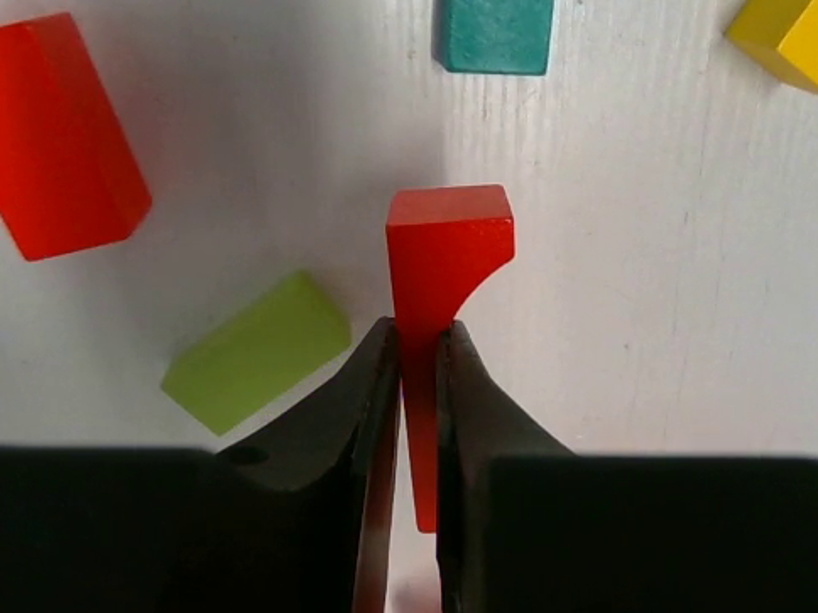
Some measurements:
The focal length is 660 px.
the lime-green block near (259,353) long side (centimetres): 5.3
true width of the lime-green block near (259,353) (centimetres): 2.6
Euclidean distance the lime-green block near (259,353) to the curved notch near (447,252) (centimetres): 7.9
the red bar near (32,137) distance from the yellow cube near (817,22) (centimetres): 17.9
